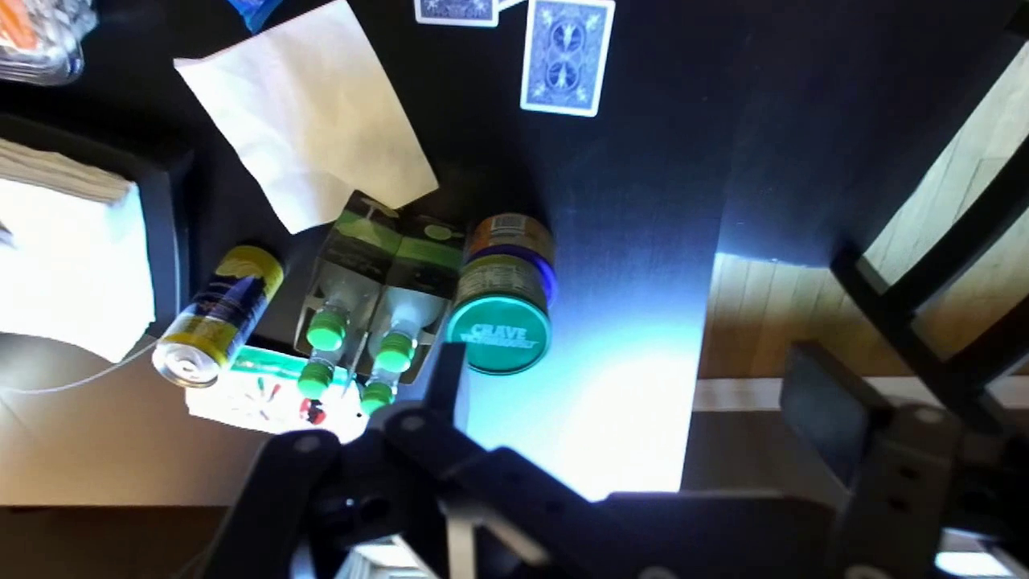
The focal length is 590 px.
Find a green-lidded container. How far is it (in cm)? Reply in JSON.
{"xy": [498, 320], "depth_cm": 45.8}
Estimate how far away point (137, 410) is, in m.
0.76
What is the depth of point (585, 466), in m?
0.77
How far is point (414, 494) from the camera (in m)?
0.11
